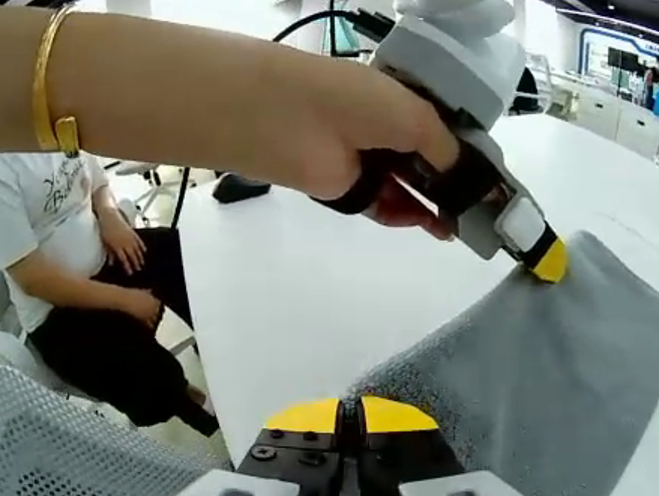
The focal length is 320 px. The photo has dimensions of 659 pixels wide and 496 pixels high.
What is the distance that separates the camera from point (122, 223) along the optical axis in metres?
0.706

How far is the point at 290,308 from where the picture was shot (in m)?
0.288

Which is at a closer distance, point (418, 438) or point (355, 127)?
point (418, 438)

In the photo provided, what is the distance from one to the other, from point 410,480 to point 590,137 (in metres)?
1.100

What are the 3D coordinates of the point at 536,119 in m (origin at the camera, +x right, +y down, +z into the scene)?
(0.684, -0.435, 0.827)

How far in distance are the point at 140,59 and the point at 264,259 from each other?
28.3cm

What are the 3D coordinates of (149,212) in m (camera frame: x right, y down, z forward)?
(-1.469, -0.293, 2.274)

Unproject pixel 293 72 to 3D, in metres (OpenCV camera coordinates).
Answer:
(-0.013, -0.062, 0.100)

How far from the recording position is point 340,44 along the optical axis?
5.286 feet

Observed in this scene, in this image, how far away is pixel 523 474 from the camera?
11.9cm

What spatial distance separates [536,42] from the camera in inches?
156.28

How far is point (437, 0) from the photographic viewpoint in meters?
0.102

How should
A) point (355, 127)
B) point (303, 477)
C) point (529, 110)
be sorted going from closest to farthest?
point (303, 477) < point (355, 127) < point (529, 110)

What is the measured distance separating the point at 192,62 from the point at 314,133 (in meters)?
0.054

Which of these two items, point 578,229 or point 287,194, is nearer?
point 578,229

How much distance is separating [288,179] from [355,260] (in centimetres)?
21.4

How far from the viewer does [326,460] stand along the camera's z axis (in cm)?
6.9

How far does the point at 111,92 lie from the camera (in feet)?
0.277

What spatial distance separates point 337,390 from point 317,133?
179mm

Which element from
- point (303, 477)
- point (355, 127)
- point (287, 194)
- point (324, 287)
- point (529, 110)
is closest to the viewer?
point (303, 477)

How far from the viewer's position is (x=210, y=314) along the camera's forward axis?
29.1 cm

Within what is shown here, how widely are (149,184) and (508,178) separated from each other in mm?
2904

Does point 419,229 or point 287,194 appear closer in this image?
point 419,229
